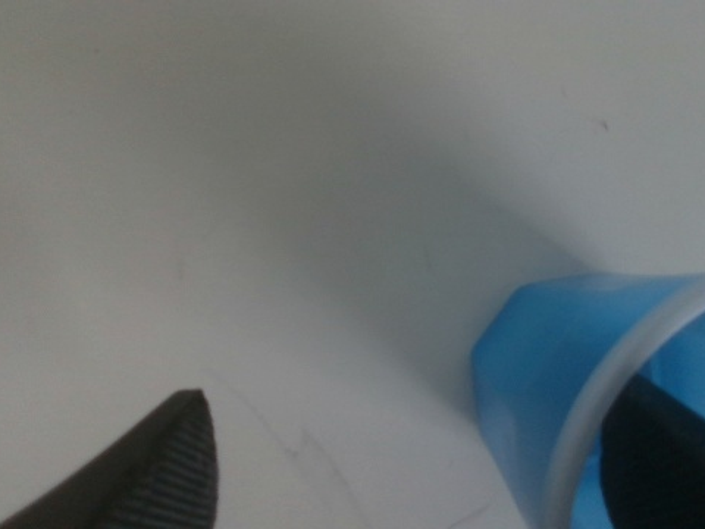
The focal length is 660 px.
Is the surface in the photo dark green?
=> No, the surface is a pale, whitish grey.
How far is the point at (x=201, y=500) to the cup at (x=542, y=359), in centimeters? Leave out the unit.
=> 7.5
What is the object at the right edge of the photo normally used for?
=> It looks like a cup, which is normally used for holding drinks.
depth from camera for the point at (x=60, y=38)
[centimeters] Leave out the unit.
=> 13.6
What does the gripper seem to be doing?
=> It seems to be picking up or placing a cup, with one dark finger inside the rim and the other outside.
